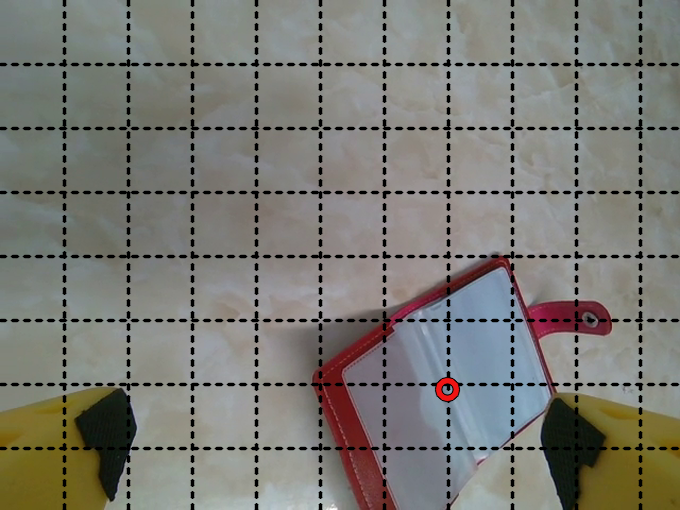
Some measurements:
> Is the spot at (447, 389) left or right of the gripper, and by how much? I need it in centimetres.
Right by 6.1 cm
